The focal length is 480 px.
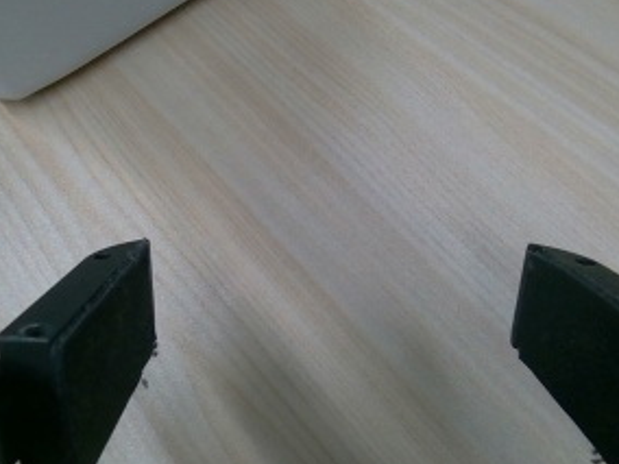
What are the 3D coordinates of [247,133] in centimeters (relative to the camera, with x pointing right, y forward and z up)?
(-2.0, 15.4, 3.2)

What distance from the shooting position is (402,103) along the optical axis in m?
0.157

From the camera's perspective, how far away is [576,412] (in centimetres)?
8.2

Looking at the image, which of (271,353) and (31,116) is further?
(31,116)

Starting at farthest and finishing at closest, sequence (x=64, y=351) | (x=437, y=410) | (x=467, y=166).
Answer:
(x=467, y=166), (x=437, y=410), (x=64, y=351)

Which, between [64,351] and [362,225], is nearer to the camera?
[64,351]

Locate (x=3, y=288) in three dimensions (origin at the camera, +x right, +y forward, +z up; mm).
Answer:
(-93, 139, -17)

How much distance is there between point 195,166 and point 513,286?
0.102 metres

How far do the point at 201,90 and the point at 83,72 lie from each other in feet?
0.143

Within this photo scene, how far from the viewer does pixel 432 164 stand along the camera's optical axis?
5.90 inches

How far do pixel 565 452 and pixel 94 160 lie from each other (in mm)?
160

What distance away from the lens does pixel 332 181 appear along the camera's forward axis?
0.488ft

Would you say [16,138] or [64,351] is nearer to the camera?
[64,351]

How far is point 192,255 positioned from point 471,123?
0.098 metres

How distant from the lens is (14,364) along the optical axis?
0.061 metres

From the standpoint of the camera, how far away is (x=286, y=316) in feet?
0.444

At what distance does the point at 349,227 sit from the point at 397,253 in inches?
0.63

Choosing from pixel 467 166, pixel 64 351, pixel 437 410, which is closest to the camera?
pixel 64 351

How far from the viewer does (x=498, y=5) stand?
0.553 feet

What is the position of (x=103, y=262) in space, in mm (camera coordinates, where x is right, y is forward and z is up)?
(-37, 82, -5)

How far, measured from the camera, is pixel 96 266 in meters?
0.081

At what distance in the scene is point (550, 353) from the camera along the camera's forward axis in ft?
0.287
